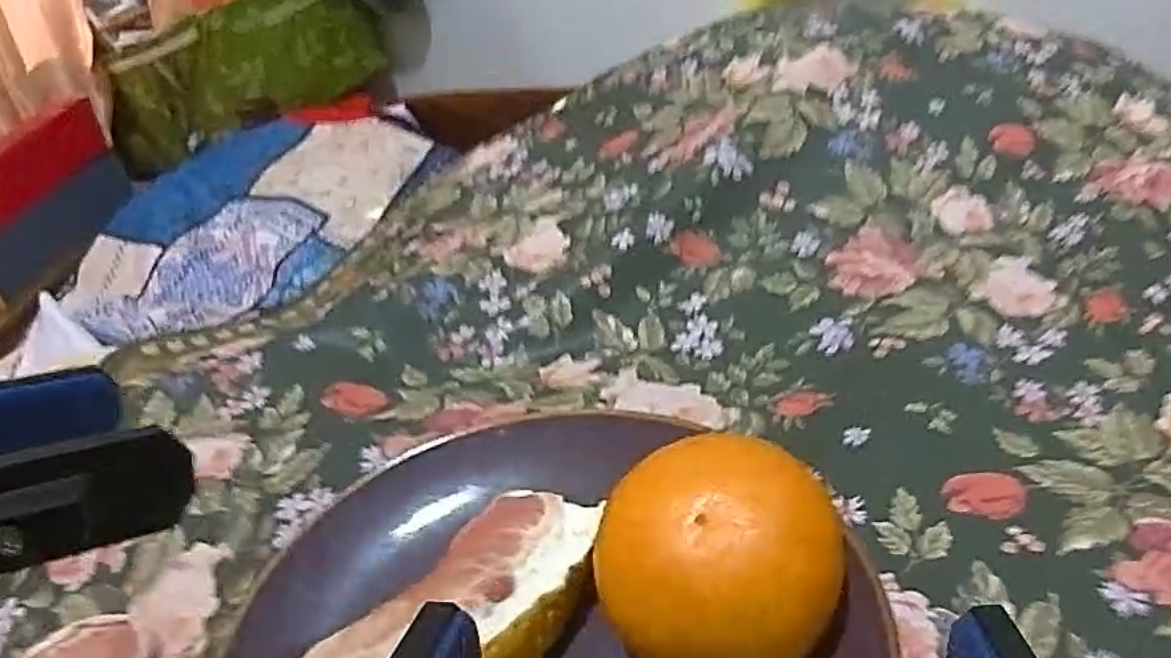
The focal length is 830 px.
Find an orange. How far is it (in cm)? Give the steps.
Location: (721, 541)
Edges: (594, 562), (845, 562)
Size in the image = 845 − 594 = 251 px
True size ≈ 6.2 cm
Depth = focal length × true size / size in the image = 830 × 6.2 / 251 = 20.5 cm
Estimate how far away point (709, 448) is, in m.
0.21
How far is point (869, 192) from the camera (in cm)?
42.7
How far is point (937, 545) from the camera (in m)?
0.24
